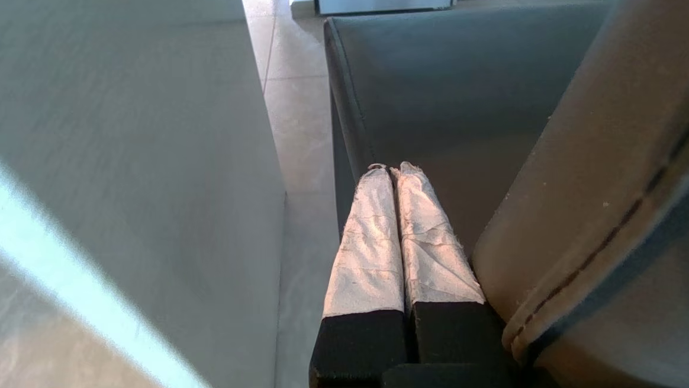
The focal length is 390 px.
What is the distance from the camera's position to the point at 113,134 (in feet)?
0.87

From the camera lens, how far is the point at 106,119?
0.26 meters

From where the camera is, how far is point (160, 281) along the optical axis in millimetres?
321

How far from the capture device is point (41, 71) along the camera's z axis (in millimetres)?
201

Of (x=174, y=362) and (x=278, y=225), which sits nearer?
(x=174, y=362)

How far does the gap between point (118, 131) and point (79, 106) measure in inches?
1.64

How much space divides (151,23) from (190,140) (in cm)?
11.6

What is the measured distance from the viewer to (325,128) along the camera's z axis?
1.27 m

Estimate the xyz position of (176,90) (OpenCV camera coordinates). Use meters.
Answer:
(-0.166, -0.102, 0.386)

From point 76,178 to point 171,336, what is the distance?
17.1 cm

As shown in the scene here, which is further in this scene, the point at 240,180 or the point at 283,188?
the point at 283,188

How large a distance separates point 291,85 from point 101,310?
1.29m

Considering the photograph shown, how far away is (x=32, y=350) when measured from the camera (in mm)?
792

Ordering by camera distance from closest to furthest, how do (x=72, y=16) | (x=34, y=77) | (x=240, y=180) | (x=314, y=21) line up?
(x=34, y=77) → (x=72, y=16) → (x=240, y=180) → (x=314, y=21)

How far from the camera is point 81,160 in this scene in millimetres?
229

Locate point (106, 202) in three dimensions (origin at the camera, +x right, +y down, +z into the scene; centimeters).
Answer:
(-15.3, 0.6, 25.2)

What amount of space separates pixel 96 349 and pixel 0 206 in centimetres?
75.5

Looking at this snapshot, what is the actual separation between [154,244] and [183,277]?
0.06 meters

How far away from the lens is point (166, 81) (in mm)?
365

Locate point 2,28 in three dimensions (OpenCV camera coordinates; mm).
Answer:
(-155, -75, 180)

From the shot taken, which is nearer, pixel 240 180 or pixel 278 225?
pixel 240 180

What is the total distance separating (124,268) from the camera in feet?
0.88

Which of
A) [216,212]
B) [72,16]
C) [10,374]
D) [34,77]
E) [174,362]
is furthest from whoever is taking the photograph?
[10,374]
